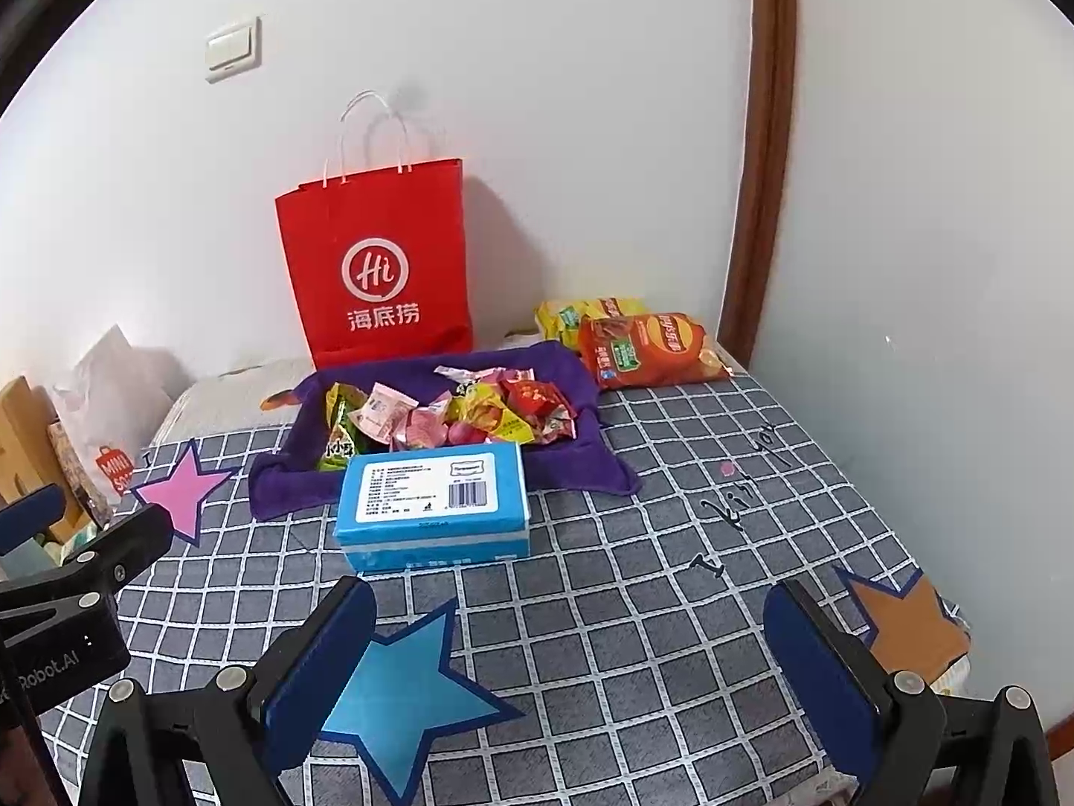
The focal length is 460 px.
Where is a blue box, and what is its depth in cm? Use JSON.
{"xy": [448, 506], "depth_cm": 33.9}
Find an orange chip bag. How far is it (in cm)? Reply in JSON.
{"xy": [654, 347], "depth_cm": 56.6}
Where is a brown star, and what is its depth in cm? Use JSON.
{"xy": [915, 633], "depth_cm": 29.7}
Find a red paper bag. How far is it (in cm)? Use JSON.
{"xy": [373, 243], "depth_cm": 46.3}
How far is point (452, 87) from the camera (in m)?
0.45
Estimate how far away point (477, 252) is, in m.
0.62
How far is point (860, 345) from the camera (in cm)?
54.1
